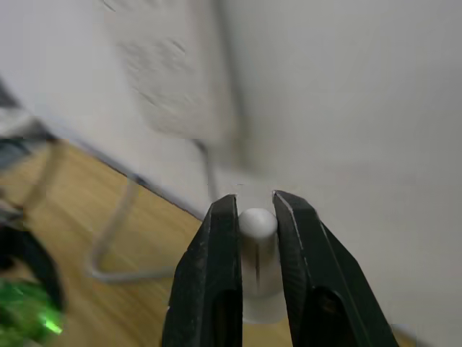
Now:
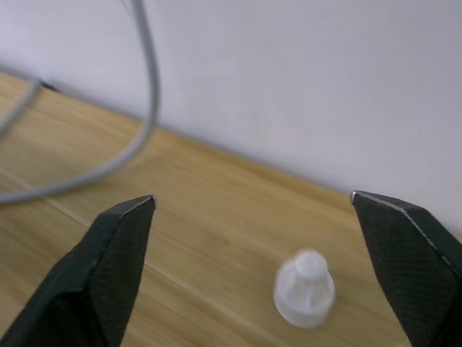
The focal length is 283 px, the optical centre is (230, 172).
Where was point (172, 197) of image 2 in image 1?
hidden
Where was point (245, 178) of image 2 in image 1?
hidden
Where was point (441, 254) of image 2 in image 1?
on the gripper
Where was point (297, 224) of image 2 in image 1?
hidden
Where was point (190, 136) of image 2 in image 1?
hidden
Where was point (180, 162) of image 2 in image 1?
hidden
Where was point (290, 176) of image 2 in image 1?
hidden
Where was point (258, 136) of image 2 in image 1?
hidden
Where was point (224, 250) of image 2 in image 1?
hidden
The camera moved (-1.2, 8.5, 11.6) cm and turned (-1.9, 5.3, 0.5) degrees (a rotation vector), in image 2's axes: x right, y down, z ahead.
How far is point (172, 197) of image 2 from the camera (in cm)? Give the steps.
Same point in image 1: hidden, so can't triangulate
Estimated depth ≈ 20.7 cm
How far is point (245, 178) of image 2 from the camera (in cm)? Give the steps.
Same point in image 1: hidden, so can't triangulate
Estimated depth ≈ 22.0 cm
